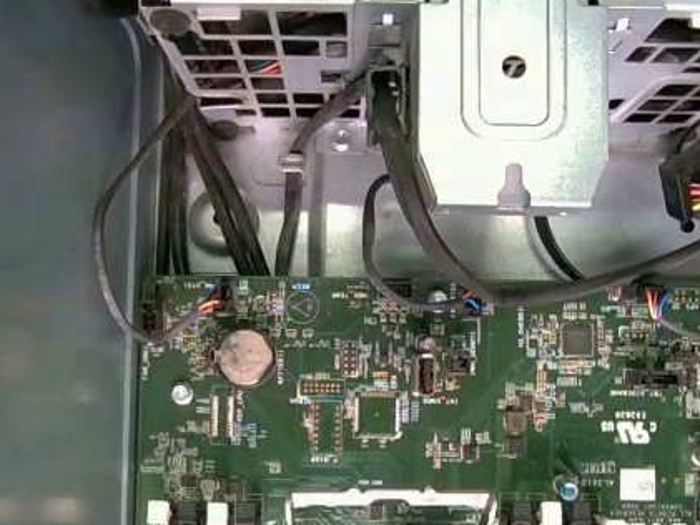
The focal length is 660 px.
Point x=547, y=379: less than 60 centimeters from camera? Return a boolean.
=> True
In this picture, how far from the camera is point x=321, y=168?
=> 26.6 centimeters.
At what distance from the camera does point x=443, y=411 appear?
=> 24.0 centimeters.
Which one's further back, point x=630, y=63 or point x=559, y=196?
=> Point x=630, y=63.
